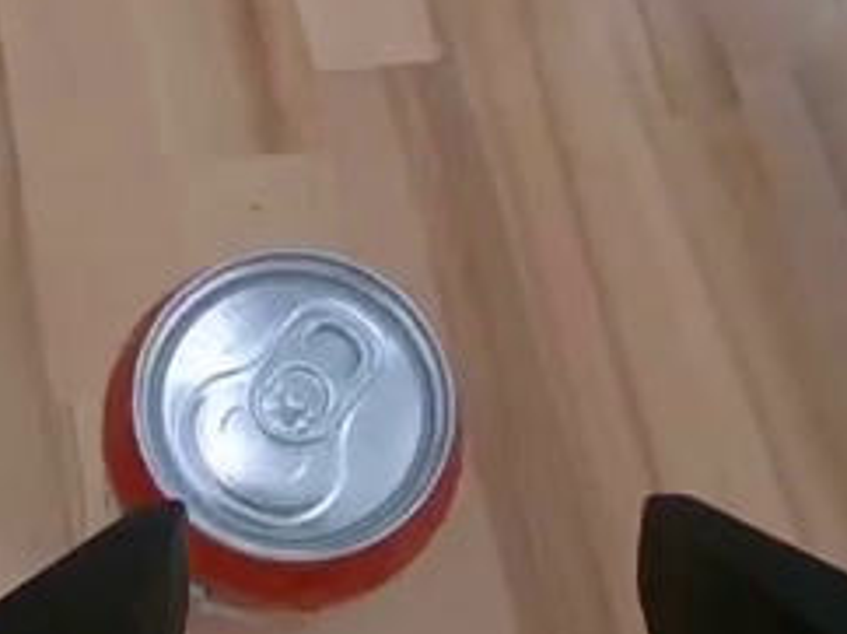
Tell me how wide the silver lid is. Answer: 0.054 meters.
Checking: how far is the silver lid from my camera right now? Answer: 0.191 meters.
